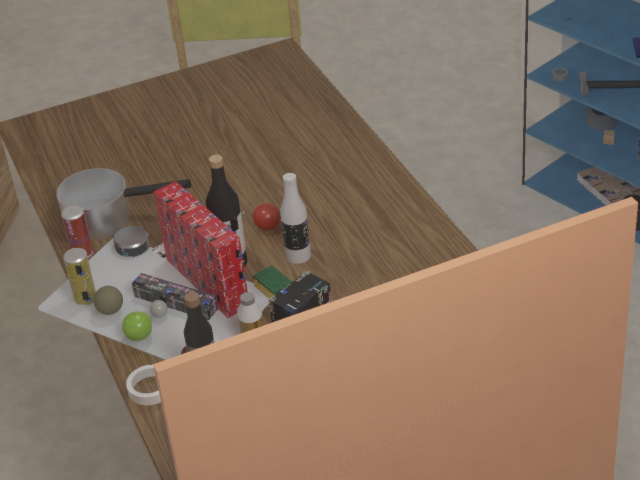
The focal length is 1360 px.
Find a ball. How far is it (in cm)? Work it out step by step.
Pixel: (108, 300)
Opposite edges: (93, 300), (122, 300)
Apparent size = 122 - 93 = 29 px
True size ≈ 6.5 cm
Distance from the camera = focal length · true size / apparent size = 1360 · 6.5 / 29 = 304.8 cm
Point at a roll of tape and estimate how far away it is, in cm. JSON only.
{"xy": [137, 378], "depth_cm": 291.7}
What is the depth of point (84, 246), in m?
3.23
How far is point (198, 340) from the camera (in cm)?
280.4
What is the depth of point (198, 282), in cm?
311.4
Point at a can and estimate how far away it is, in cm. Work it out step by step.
Pixel: (131, 241)
Opposite edges: (114, 241), (149, 241)
Apparent size = 149 - 114 = 35 px
True size ≈ 8.4 cm
Distance from the camera = focal length · true size / apparent size = 1360 · 8.4 / 35 = 326.4 cm
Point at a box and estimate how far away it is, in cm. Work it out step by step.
Pixel: (171, 294)
Opposite edges: (132, 283), (217, 309)
Apparent size = √((217 - 132)² + (309 - 283)²) = 89 px
True size ≈ 21.1 cm
Distance from the camera = focal length · true size / apparent size = 1360 · 21.1 / 89 = 322.4 cm
